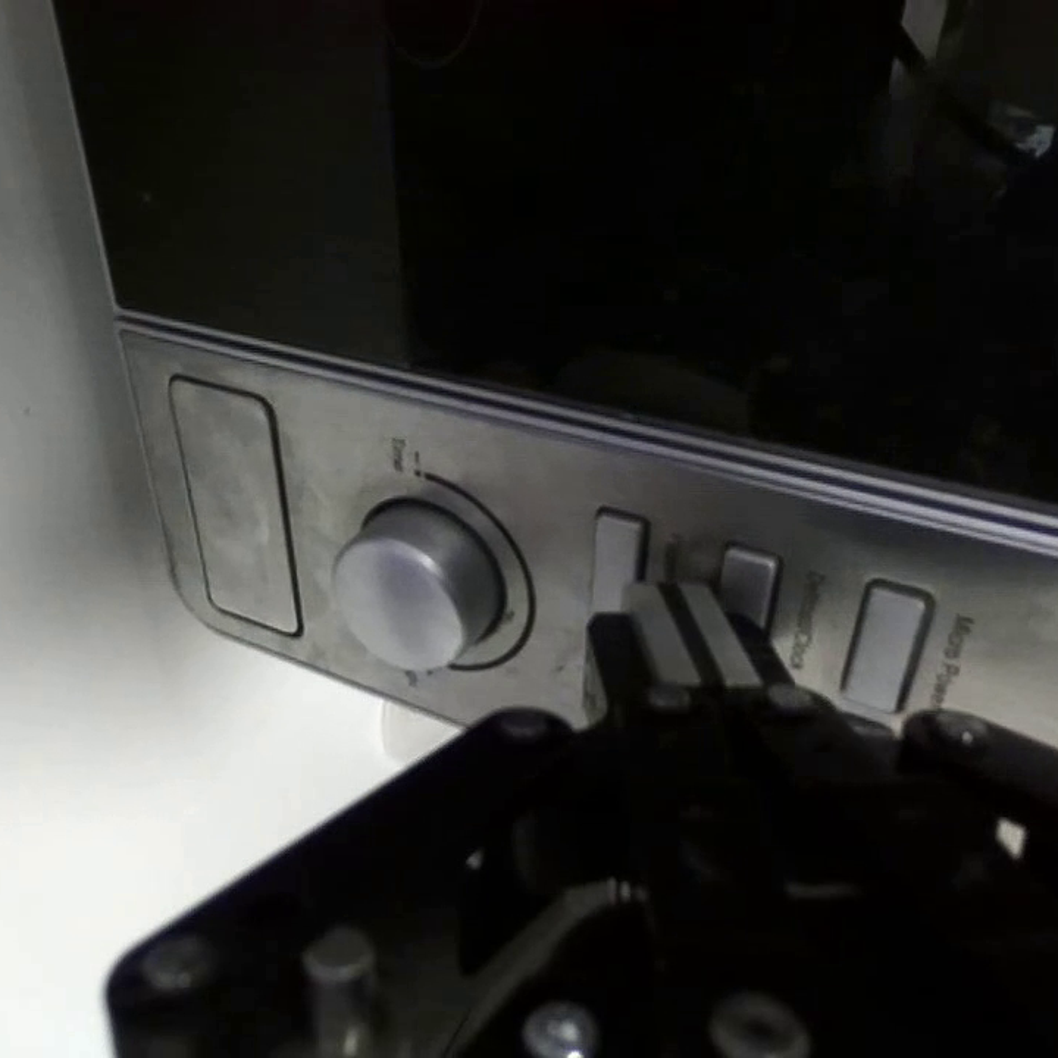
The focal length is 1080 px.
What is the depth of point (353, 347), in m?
0.179
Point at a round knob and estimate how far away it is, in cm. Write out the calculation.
Pixel: (413, 570)
Edges: (362, 531), (473, 642)
Span in pixels = sqrt((473 - 362)^2 + (642 - 531)^2) = 157 px
Actual span: about 2.7 cm
Depth = focal length * actual span / span in pixels = 1080 * 2.7 / 157 = 18.6 cm
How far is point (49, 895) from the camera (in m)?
0.248
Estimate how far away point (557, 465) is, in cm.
16.9
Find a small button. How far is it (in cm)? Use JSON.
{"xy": [891, 626], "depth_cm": 15.2}
